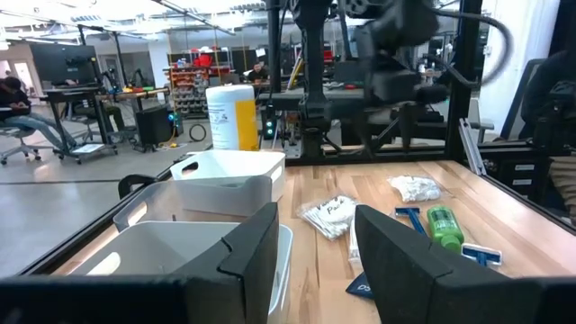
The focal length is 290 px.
Depth to point <149, 143>, please. (Unit: meters)
3.62

Say the depth of point <390, 264>. (Unit: meters)
0.08

Let me check the distance from point <149, 143> to point <216, 156>. (Unit: meters)
3.43

What's the distance to point <531, 30> from the camera position in meters?
1.72

hey which is further back, point <12, 148> or point <49, 220>
point <12, 148>

